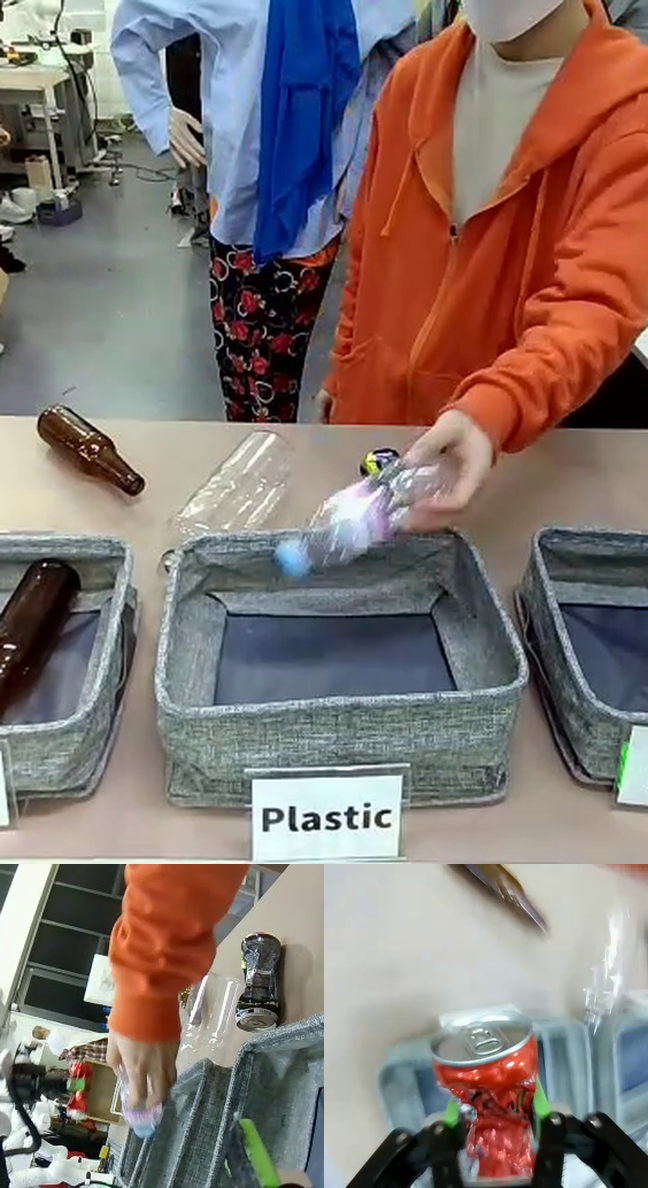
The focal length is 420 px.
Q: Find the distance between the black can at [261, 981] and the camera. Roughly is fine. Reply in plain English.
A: The black can at [261, 981] has a depth from the camera of 0.54 m.
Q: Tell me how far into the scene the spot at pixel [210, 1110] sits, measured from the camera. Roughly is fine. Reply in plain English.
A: The depth of the spot at pixel [210, 1110] is 0.45 m.
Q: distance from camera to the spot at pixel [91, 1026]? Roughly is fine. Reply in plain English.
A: The camera is separated from the spot at pixel [91, 1026] by 5.21 m.
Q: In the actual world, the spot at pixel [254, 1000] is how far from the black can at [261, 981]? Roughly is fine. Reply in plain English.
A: The straight-line distance between the spot at pixel [254, 1000] and the black can at [261, 981] is 0.03 m.
